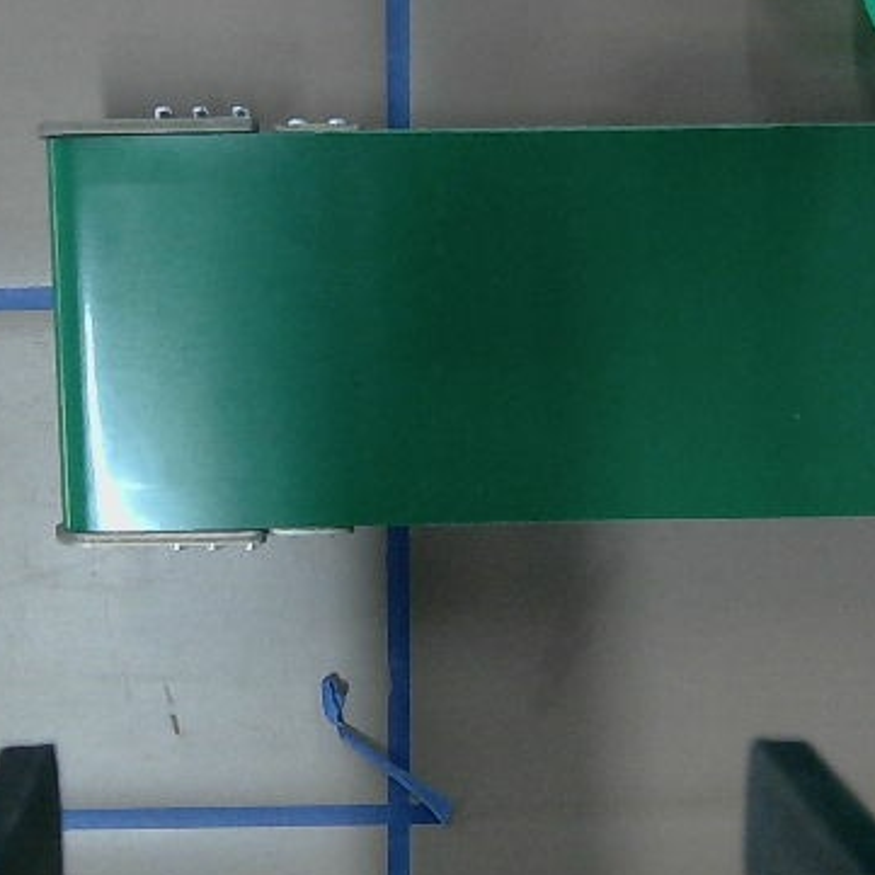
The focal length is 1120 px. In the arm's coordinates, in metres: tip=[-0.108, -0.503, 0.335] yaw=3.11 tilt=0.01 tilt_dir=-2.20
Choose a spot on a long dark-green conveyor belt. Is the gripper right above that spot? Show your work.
Long dark-green conveyor belt: at (580, 326)
Where the gripper would land: (350, 437)
Offset right in the picture: about 0.087 m
Offset up in the picture: about 0.042 m
Picture right, in the arm's axes = (cos(yaw), sin(yaw)) = (cos(3.11), sin(3.11)) = (-1.000, 0.032)
Picture up, in the arm's axes = (-sin(yaw), cos(yaw)) = (-0.032, -1.000)
Move = offset right * picture right + offset up * picture up = 0.087 * (-1.000, 0.032) + 0.042 * (-0.032, -1.000) = (-0.088, -0.039) m
Goal = tip + move = (-0.108, -0.503) + (-0.088, -0.039) = (-0.196, -0.542) m
Distance to move = sqrt((-0.088)^2 + (-0.039)^2) = 0.096 m
Lined up (within 0.02 m)? 0.096 >= 0.02, so no
